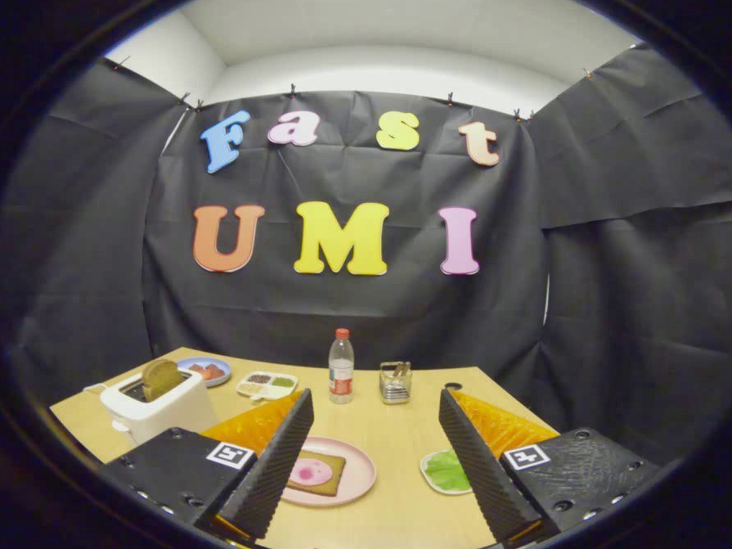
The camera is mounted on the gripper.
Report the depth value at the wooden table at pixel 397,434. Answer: About 467 millimetres
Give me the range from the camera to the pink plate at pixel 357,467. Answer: About 328 millimetres
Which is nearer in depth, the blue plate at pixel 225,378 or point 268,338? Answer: The blue plate at pixel 225,378
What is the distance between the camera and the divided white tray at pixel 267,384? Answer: About 661 millimetres
